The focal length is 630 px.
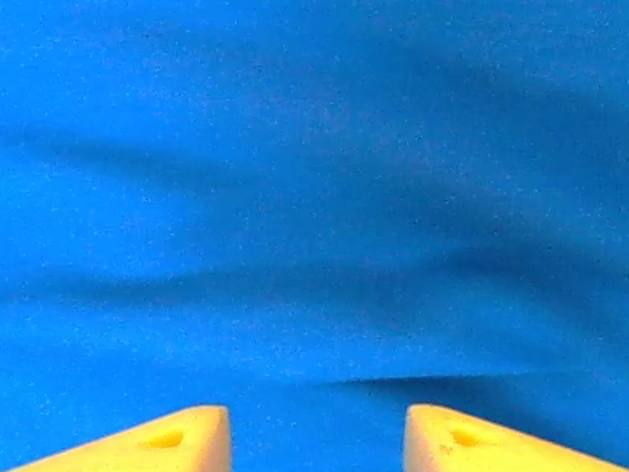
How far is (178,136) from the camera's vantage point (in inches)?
5.33

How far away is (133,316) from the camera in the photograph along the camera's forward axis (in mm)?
148

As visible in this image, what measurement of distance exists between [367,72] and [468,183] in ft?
0.102

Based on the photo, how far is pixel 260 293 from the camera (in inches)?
5.53

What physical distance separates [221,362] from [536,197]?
0.260 feet

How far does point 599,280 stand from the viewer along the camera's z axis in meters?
0.131

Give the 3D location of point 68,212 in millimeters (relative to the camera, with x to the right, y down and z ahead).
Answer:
(-57, -6, 144)

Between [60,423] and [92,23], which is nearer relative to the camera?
[92,23]

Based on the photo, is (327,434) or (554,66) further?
(327,434)

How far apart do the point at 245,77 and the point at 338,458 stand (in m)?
0.089

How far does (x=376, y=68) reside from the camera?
127 millimetres

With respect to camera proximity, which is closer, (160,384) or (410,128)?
(410,128)

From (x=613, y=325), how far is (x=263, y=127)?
0.085 m

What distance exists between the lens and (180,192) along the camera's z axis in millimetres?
138

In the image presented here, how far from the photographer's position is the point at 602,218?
0.419ft

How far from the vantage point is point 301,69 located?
129 millimetres

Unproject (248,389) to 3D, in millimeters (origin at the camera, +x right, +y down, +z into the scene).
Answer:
(-15, 36, 148)

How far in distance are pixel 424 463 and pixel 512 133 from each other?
73mm

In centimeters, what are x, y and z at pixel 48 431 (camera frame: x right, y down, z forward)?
(-6.7, 4.9, 16.1)

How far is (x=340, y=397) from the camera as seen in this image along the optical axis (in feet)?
0.475

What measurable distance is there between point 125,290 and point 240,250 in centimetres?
3.0
